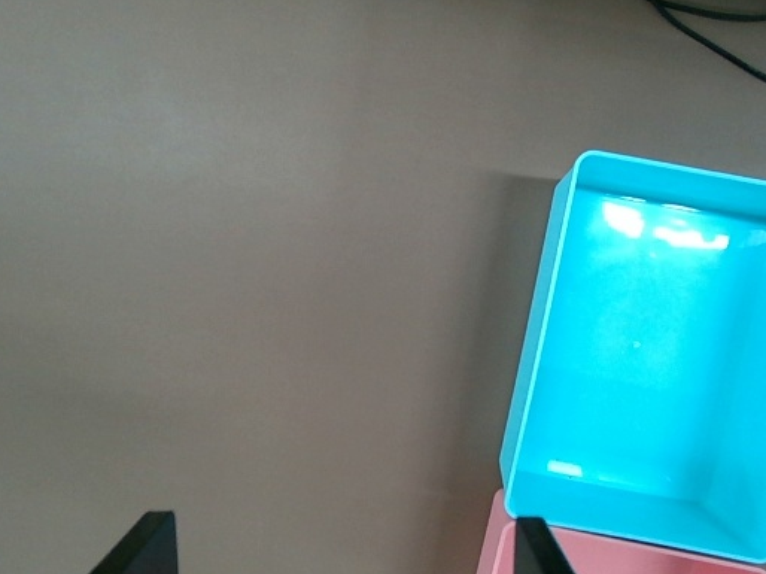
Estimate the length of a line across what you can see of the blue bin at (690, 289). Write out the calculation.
Physical span ≈ 32.3 cm
Edges: (640, 539), (715, 174)
Span in pixels = √((715 - 640)² + (539 - 174)²) = 373 px
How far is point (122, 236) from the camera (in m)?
0.59
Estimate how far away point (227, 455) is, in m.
0.61
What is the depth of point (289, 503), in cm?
61.3
